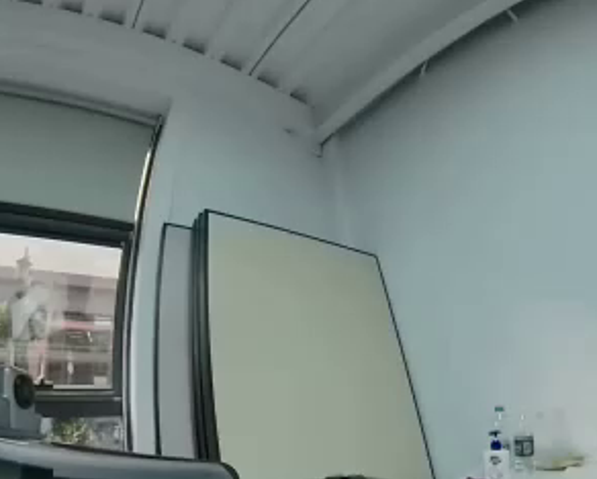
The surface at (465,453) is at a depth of 0.91 meters.
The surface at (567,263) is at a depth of 0.85 meters.
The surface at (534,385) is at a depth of 0.80 meters.
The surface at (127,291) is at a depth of 1.58 meters.
